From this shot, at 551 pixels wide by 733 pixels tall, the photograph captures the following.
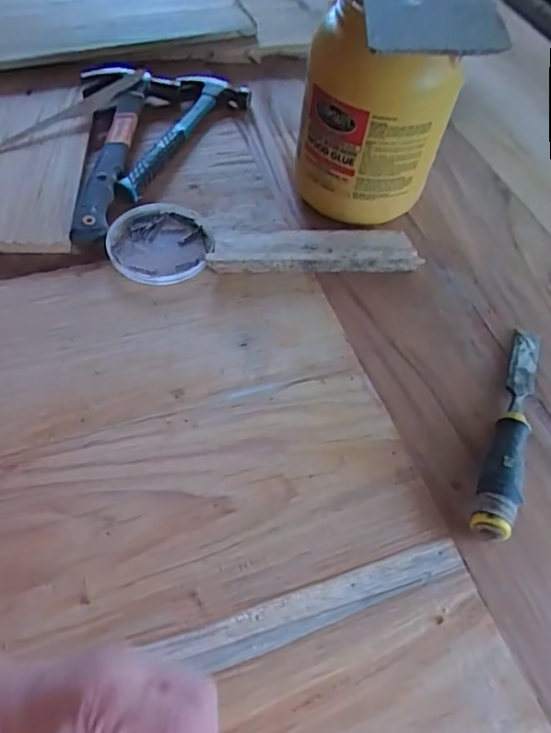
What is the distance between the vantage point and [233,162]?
737 millimetres

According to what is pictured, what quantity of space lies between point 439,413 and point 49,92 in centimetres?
67.1

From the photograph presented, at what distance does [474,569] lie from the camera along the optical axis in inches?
17.88

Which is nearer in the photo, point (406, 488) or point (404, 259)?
point (406, 488)

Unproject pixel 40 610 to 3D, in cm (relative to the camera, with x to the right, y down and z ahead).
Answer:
(-18.0, 18.7, 39.6)

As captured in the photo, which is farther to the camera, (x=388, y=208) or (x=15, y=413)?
(x=388, y=208)

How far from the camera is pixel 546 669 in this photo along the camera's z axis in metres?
0.414

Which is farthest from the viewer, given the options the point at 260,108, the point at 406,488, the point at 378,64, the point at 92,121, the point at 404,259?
the point at 260,108

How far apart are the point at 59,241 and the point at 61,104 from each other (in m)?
0.248

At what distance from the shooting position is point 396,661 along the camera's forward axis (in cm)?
40.6

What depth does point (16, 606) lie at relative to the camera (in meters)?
0.396

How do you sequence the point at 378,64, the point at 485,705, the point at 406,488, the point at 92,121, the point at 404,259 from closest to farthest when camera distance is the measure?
the point at 485,705, the point at 406,488, the point at 378,64, the point at 404,259, the point at 92,121

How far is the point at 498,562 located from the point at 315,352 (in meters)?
0.255

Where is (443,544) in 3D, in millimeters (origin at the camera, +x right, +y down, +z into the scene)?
(143, 152, 465)

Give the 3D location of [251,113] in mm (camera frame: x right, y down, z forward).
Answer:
(-37, -364, 809)

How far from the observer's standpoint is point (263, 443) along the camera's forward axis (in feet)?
1.651

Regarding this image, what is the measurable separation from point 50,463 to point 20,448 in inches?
1.24

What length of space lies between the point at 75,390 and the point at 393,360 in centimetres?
32.4

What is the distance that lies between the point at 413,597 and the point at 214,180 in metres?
0.547

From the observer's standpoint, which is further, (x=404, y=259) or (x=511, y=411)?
(x=404, y=259)

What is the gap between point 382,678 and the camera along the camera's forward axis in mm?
399

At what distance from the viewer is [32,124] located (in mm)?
704

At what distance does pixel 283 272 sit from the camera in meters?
0.627
